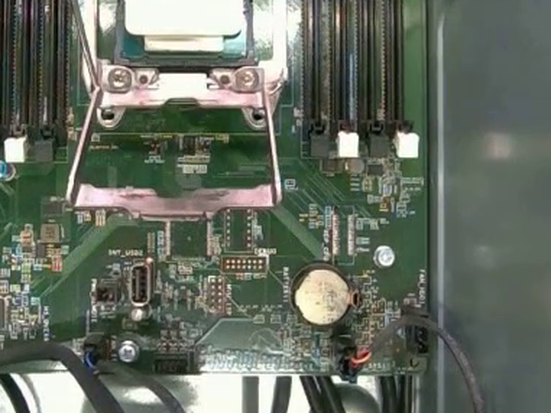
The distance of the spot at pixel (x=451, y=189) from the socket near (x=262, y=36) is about 8.8 centimeters.
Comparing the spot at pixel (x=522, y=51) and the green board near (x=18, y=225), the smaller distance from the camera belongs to the spot at pixel (x=522, y=51).
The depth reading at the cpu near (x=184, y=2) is 20.2 centimeters.
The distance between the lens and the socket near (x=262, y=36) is 21.3 centimeters.
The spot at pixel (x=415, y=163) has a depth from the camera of 22.3 centimeters.
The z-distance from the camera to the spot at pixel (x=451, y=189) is 20.9 centimeters.
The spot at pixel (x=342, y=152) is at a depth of 20.1 centimeters.
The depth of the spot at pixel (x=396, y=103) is 21.8 centimeters.
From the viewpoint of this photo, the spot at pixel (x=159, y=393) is 22.0 centimeters away.
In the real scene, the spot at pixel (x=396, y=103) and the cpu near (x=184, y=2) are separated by 8.7 centimeters, point to point.
